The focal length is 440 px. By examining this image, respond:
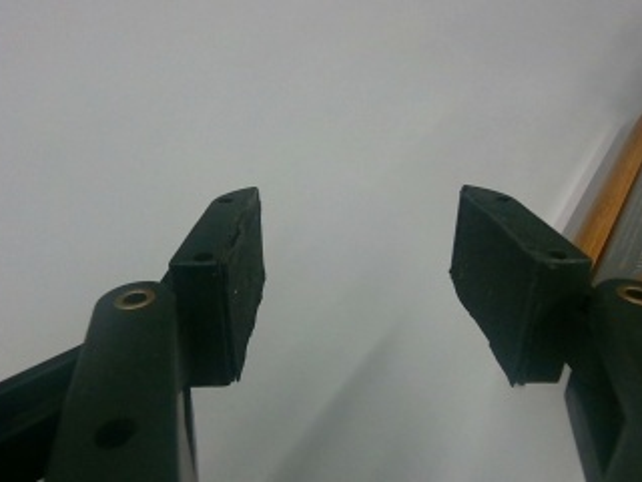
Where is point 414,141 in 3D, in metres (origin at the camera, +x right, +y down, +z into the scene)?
(0.052, -0.056, 0.243)

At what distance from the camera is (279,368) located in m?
0.15

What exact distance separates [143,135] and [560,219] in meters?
0.22

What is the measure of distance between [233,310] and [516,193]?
0.597 feet

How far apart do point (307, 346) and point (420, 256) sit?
6.5 centimetres

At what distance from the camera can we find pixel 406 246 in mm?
193

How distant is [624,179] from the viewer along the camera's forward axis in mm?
219

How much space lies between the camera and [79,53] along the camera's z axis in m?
0.28

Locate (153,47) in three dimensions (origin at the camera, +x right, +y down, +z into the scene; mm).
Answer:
(-112, -130, 293)

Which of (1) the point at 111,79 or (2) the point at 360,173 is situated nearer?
(2) the point at 360,173

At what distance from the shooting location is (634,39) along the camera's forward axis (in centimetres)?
35.2

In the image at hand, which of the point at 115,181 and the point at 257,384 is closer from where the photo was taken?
the point at 257,384

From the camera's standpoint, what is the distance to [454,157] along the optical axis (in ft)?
0.77

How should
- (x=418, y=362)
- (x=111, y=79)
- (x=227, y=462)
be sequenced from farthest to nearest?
(x=111, y=79) > (x=418, y=362) > (x=227, y=462)

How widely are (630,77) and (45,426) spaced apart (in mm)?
391

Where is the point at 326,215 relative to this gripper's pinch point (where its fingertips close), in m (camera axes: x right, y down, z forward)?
(-0.005, -0.007, 0.094)

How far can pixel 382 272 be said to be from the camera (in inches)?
7.17

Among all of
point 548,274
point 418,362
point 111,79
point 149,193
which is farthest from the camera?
point 111,79

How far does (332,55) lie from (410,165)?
0.12 m

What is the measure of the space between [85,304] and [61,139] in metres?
0.11

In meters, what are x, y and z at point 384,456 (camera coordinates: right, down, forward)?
(0.020, 0.067, 0.135)

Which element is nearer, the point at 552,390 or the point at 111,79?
the point at 552,390

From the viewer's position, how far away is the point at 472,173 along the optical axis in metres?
0.23

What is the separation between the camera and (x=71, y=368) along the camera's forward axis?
71 millimetres

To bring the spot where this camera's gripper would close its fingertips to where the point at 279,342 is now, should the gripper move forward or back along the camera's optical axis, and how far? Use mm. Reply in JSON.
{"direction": "forward", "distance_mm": 51}

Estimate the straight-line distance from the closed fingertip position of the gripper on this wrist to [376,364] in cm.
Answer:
6.9

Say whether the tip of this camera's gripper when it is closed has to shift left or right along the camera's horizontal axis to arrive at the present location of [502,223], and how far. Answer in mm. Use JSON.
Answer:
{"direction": "right", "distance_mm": 30}
